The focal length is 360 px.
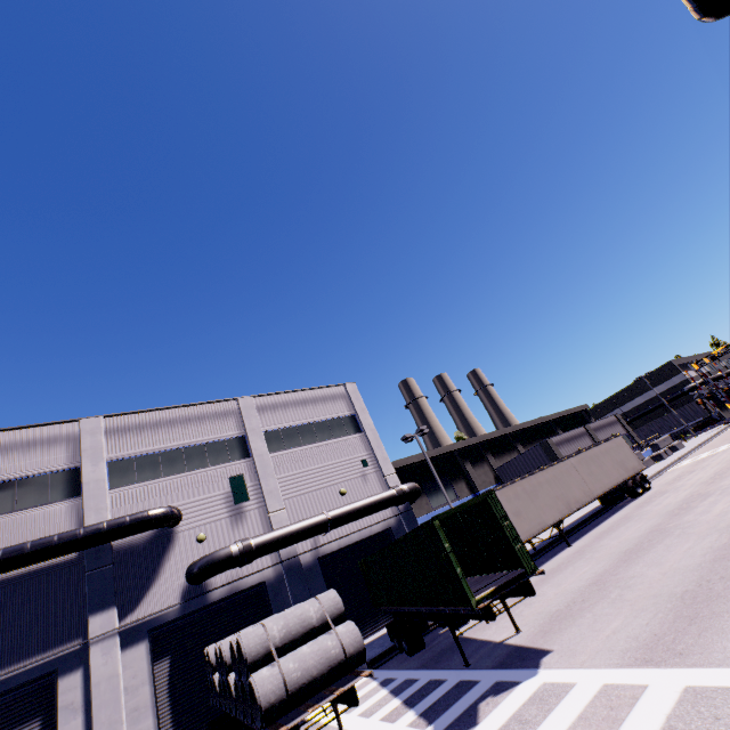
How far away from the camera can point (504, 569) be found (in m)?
10.6

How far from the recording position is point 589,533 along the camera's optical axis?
66.5 ft

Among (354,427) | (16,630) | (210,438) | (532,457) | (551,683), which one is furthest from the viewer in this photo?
(532,457)

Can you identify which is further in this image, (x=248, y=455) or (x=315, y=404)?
(x=315, y=404)

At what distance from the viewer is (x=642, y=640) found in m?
7.18

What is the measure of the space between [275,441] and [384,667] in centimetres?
1311

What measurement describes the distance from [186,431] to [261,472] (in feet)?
16.1

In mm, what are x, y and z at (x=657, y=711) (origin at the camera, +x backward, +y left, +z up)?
(-5203, -4171, -4935)

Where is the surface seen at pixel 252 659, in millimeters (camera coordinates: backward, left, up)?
(-7414, 2282, -5989)

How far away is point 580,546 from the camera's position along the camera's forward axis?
59.0 feet

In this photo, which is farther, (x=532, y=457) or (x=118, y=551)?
(x=532, y=457)

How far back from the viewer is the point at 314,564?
19.7 meters

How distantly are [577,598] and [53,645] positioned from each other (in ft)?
62.8

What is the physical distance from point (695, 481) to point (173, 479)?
2854cm

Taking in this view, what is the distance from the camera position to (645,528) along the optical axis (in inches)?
611

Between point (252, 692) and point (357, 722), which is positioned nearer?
point (252, 692)

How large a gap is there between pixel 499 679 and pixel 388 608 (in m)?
8.02

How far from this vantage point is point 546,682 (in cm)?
731

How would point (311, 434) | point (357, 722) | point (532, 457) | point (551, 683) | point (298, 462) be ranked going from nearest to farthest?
1. point (551, 683)
2. point (357, 722)
3. point (298, 462)
4. point (311, 434)
5. point (532, 457)

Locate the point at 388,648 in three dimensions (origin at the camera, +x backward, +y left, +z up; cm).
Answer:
(-1477, -95, -1147)

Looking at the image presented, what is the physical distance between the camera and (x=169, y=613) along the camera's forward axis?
16.0 meters

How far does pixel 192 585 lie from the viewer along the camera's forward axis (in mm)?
16938

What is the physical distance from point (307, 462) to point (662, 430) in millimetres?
60138
